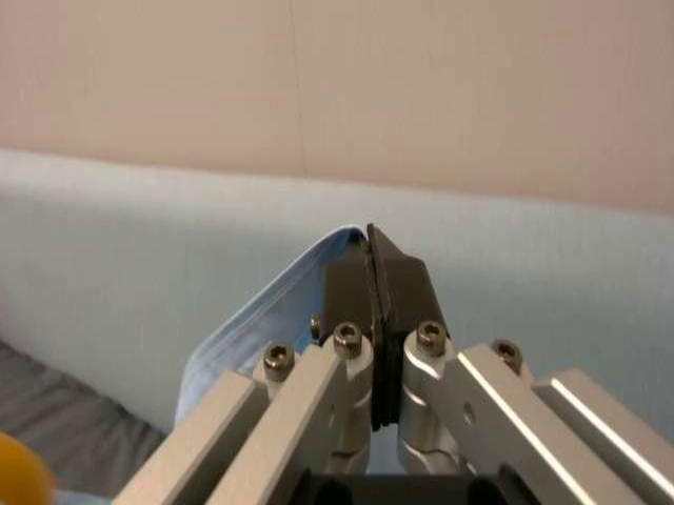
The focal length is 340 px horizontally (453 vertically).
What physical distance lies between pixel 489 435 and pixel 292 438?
0.041 m

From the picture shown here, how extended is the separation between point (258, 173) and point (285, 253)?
160mm

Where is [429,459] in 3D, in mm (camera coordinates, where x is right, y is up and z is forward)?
(27, -43, 96)

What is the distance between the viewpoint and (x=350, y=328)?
3.76 inches

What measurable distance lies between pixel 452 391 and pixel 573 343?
0.341m

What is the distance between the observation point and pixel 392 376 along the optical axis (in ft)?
0.323

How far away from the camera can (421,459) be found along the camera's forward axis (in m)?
0.096

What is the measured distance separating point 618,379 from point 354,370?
381 millimetres

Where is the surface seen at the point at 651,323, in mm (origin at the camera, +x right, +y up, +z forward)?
(297, -48, 317)

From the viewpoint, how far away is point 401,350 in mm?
98

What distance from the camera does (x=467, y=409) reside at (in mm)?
79

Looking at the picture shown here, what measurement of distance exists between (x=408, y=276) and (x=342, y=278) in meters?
0.022

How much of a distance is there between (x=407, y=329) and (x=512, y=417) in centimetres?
3.6

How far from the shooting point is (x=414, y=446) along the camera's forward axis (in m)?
0.097

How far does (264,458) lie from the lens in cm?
6.0

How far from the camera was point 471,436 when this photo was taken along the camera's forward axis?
0.254 feet

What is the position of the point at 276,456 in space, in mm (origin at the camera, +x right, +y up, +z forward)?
(-10, -27, 61)

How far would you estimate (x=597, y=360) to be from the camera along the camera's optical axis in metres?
0.340
